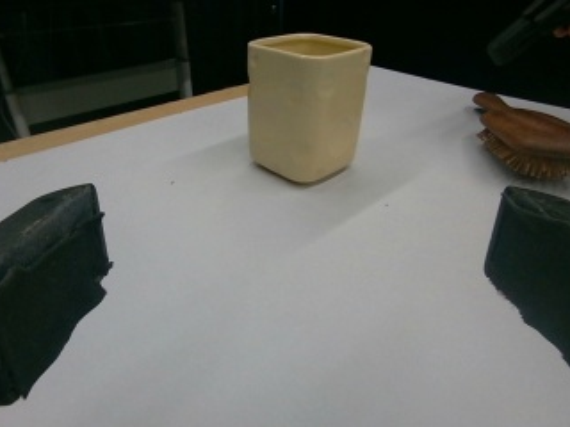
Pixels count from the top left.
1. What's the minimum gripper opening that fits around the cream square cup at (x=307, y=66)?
~9.8 cm.
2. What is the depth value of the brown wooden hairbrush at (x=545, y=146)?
~32.2 cm.
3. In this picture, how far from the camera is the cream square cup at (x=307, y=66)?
~28.1 cm.
